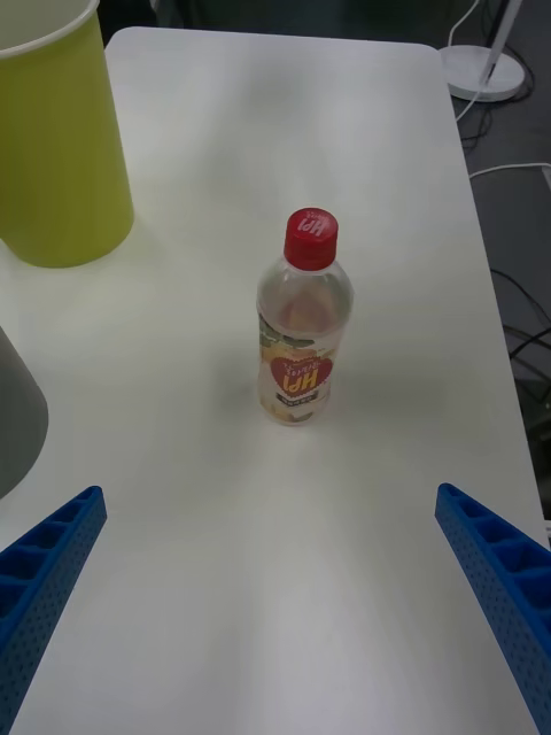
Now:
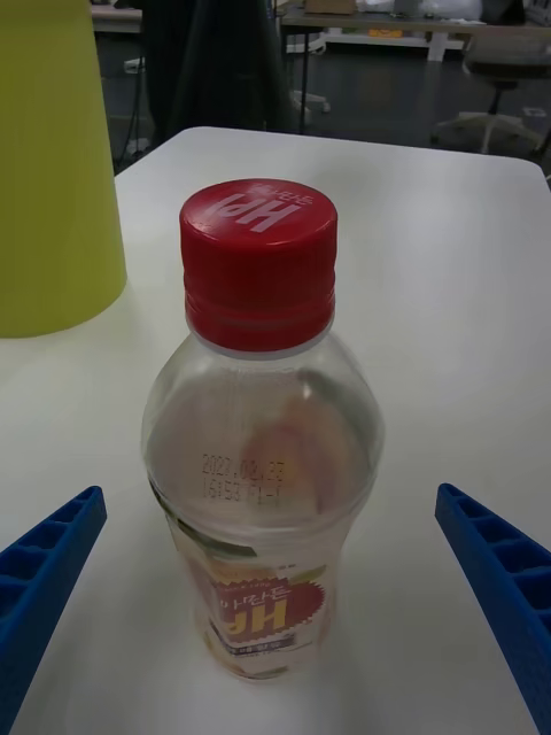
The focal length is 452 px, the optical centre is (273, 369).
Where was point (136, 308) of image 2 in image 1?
[149, 231]
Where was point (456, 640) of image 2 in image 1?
[389, 392]
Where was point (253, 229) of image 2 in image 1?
[315, 235]
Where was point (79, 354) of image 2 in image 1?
[124, 272]
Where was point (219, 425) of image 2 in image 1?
[299, 297]
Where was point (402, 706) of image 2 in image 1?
[367, 422]
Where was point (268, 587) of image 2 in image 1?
[312, 361]
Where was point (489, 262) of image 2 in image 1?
[399, 157]
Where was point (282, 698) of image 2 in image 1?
[311, 429]
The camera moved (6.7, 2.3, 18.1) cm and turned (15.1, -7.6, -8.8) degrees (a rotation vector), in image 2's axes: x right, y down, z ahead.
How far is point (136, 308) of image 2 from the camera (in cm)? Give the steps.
In image 1: (149, 231)
Lens distortion: small
Without the rotation = (149, 231) rotated by (-15.1, 7.6, 8.8) degrees = (228, 344)
Shift in x = 228 − 136 = 92 px
Pixels from centre = 228 − 273 = -45 px
Depth = (focal length × move right − pixels from centre × move ahead) / shift = (452 × 6.7 − (-45) × 18.1) / 92 = (3028.4 − (-814.5)) / 92 = 3842.9 / 92 = 41.8 cm
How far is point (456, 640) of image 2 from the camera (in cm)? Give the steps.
In image 1: (389, 392)
Lens distortion: small
Without the rotation = (389, 392) rotated by (-15.1, 7.6, 8.8) degrees = (449, 544)
Shift in y = 544 − 640 = -96 px
Pixels from centre = 544 − 369 = 175 px
Depth = (focal length × move down − pixels from centre × move ahead) / shift = (452 × 2.3 − 175 × 18.1) / (-96) = (1039.6 − 3167.5) / (-96) = -2127.9 / (-96) = 22.2 cm
